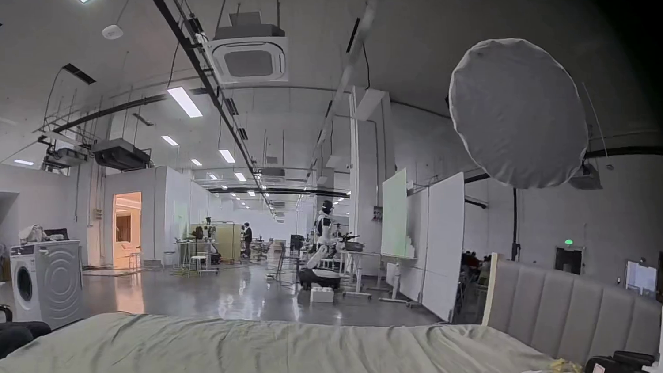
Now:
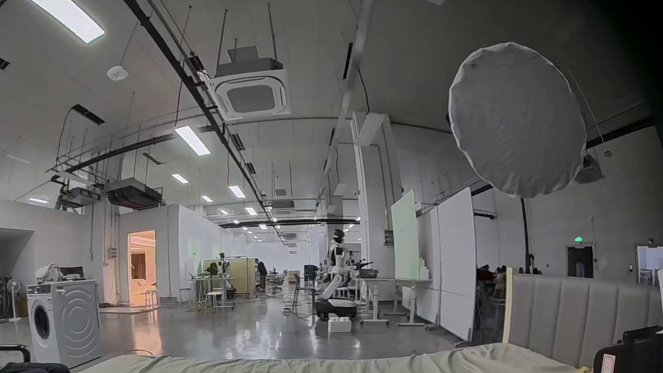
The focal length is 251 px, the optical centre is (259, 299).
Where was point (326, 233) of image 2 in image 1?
[315, 204]
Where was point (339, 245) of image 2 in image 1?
[327, 215]
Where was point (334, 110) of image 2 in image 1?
[333, 82]
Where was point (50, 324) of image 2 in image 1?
[33, 286]
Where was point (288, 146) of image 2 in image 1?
[283, 114]
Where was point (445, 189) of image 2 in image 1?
[439, 173]
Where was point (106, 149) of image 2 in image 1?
[95, 109]
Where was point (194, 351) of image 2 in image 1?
[176, 313]
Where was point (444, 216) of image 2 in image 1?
[435, 198]
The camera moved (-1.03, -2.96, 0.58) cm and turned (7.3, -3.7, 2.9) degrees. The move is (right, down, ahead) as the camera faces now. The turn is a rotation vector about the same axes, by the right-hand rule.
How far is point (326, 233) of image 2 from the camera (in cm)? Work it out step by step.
Same point in image 1: (315, 204)
Lens distortion: small
Corrected for the turn = (315, 204) rotated by (-7.3, 3.7, -2.9) degrees = (326, 235)
Disparity in y = 235 - 233 = 2 px, too small to triangulate
Estimated depth ≈ 722.3 cm
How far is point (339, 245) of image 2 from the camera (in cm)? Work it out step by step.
Same point in image 1: (327, 215)
Lens distortion: small
Corrected for the turn = (327, 215) rotated by (-7.3, 3.7, -2.9) degrees = (339, 244)
Disparity in y = 244 - 245 = -1 px, too small to triangulate
Estimated depth ≈ 400.9 cm
